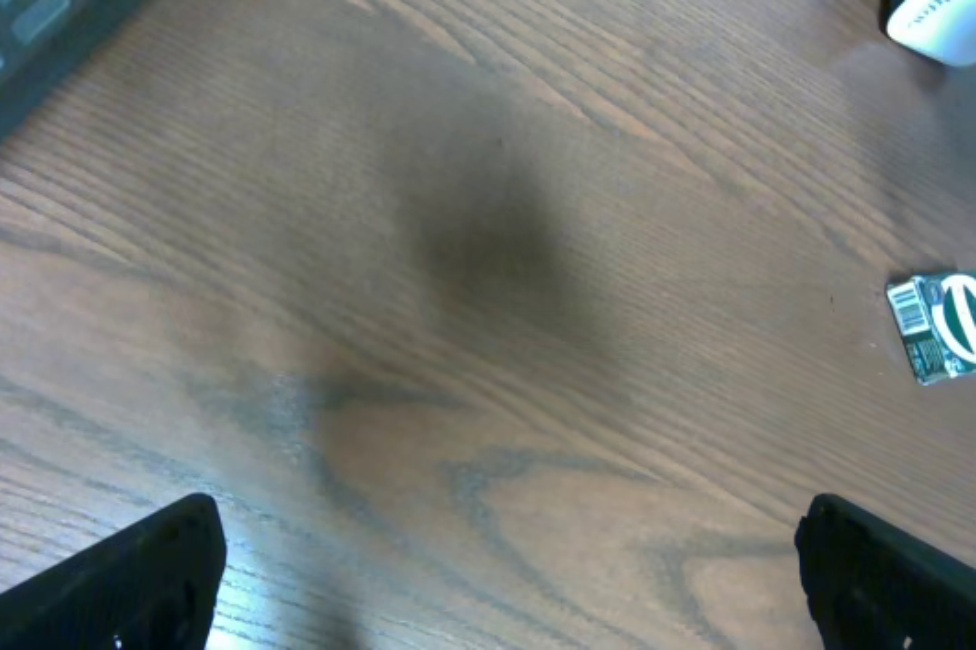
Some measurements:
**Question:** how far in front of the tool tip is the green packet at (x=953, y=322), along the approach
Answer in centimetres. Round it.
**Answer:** 26 centimetres

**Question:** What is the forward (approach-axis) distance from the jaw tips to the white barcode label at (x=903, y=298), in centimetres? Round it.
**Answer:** 28 centimetres

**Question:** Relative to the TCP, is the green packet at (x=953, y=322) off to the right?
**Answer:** yep

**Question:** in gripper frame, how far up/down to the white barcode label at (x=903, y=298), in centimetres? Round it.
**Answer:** down: 8 centimetres

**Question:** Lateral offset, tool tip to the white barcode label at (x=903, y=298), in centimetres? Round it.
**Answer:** right: 25 centimetres

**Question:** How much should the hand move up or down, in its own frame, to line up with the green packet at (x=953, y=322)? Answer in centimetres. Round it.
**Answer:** down: 9 centimetres

